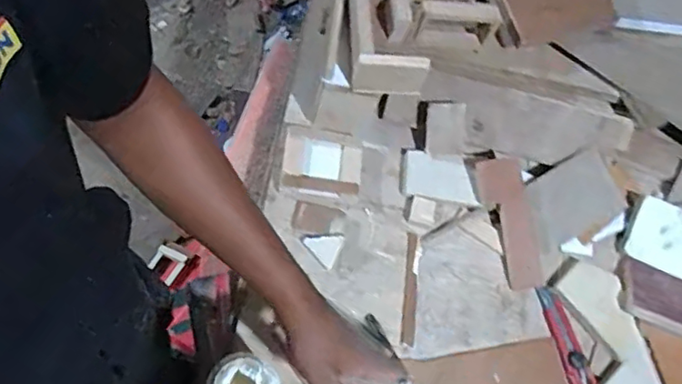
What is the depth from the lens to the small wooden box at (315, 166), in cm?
81.4
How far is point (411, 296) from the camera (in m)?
0.778
